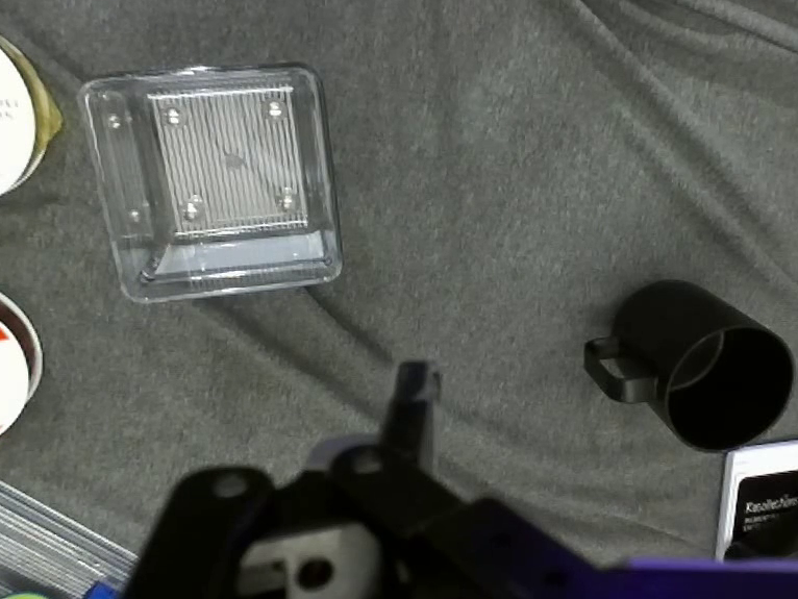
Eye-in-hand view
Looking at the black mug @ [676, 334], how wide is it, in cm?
8.4cm
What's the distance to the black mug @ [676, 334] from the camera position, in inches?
18.4in
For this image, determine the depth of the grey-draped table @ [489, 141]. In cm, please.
47.2cm
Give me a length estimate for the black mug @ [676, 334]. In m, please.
0.126m
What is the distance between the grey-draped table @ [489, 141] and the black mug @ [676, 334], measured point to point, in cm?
16.6cm
